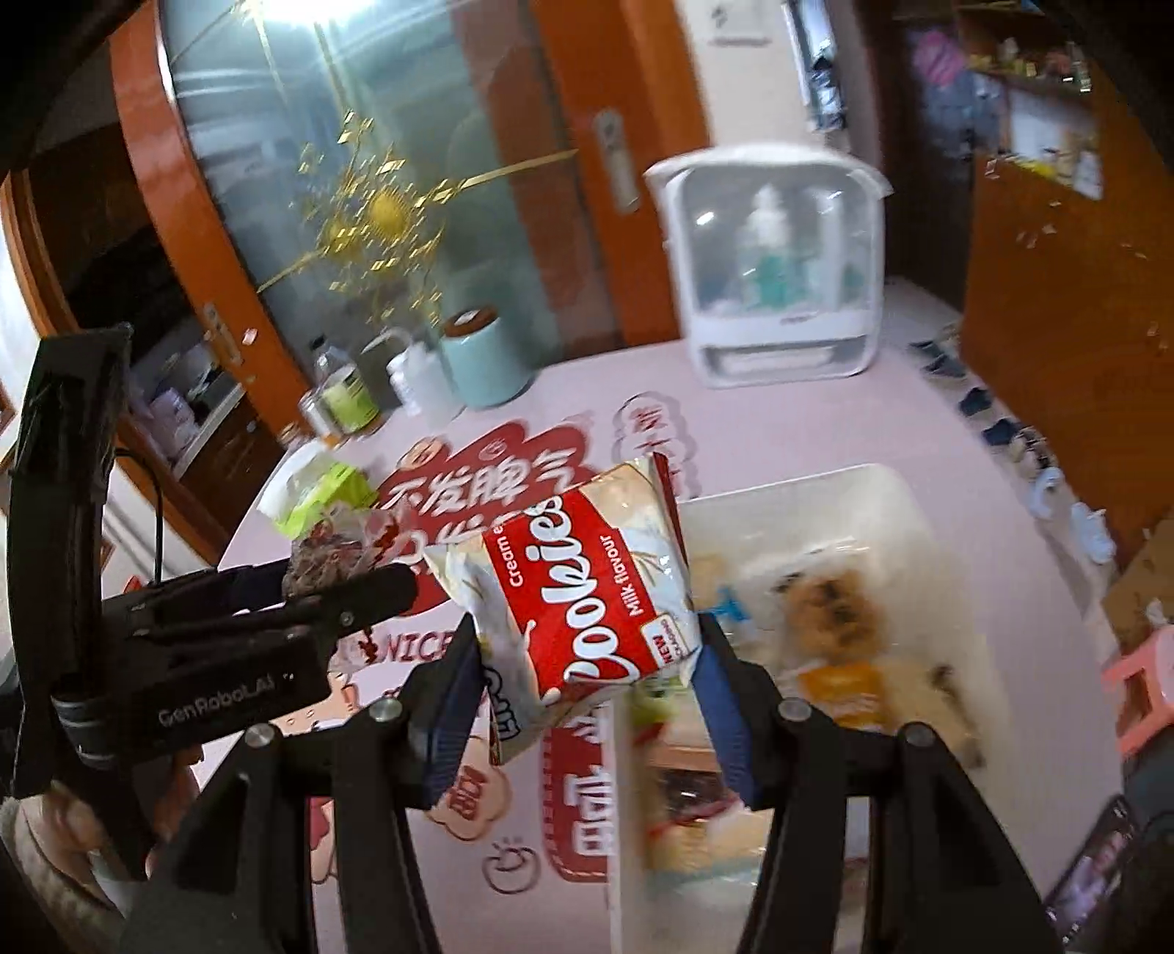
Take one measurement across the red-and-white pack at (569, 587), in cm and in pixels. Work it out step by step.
Real size ≈ 5.1 cm
Edges: (535, 506), (613, 689)
Size in the image = √((613 - 535)² + (689 - 506)²) = 199 px
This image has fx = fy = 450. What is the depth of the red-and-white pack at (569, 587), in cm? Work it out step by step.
Depth = focal length · real size / size in the image = 450 · 5.1 / 199 = 11.5 cm
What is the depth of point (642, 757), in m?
0.266
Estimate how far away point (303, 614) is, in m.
0.108
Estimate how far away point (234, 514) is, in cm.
123.4
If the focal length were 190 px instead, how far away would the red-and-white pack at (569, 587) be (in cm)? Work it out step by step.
Depth = focal length · real size / size in the image = 190 · 5.1 / 199 = 4.9 cm
